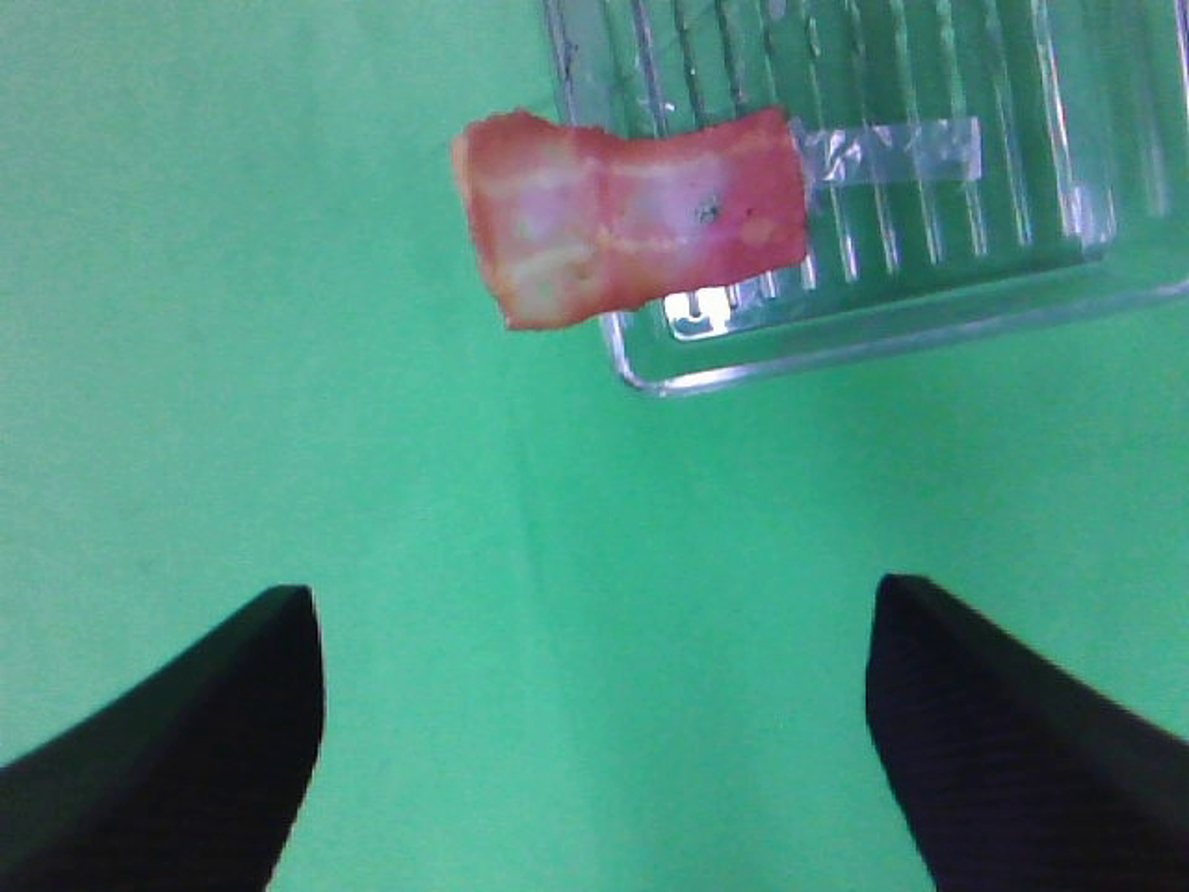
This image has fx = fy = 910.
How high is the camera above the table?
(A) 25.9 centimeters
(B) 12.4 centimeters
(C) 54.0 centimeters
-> A
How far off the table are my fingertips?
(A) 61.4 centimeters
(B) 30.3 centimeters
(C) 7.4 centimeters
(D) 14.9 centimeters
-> D
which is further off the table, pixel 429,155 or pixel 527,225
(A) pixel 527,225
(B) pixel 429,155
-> A
